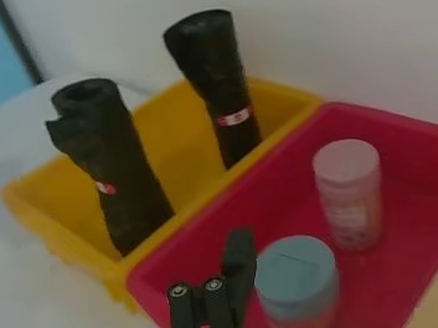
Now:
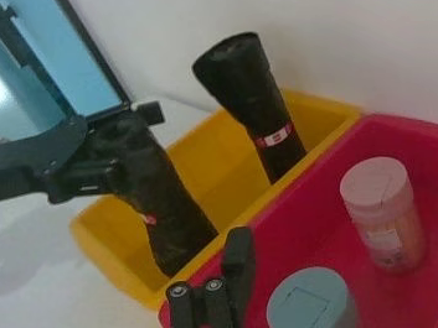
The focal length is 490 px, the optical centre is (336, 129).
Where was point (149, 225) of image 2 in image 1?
[105, 195]
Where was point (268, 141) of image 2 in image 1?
[229, 121]
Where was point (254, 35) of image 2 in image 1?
[227, 13]
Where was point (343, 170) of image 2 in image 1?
[304, 152]
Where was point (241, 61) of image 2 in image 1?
[212, 37]
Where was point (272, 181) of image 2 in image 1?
[229, 161]
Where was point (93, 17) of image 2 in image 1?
out of view
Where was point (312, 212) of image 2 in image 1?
[274, 191]
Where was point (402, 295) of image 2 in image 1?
[363, 271]
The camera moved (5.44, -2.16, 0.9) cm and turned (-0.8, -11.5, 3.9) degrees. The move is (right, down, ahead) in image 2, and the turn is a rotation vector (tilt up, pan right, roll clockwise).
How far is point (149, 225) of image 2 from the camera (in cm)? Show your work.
Match in image 1: (105, 195)
Lens distortion: small
With the camera's turn undone = (105, 195) rotated by (0.8, 11.5, -3.9) degrees = (221, 195)
Shift in x = 221 - 149 = 72 px
Pixels from centre = 221 - 336 = -115 px
Depth = (focal length * move right - pixels from centre * move ahead) / shift = (490 * 5.44 - (-115) * 0.9) / 72 = (2665.6 - (-103.5)) / 72 = 2769.1 / 72 = 38.5 cm
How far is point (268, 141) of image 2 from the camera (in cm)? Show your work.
Match in image 1: (229, 121)
Lens distortion: small
With the camera's turn undone = (229, 121) rotated by (0.8, 11.5, -3.9) degrees = (328, 118)
Shift in x = 328 - 268 = 60 px
Pixels from centre = 328 - 336 = -8 px
Depth = (focal length * move right - pixels from centre * move ahead) / shift = (490 * 5.44 - (-8) * 0.9) / 60 = (2665.6 - (-7.2)) / 60 = 2672.8 / 60 = 44.5 cm
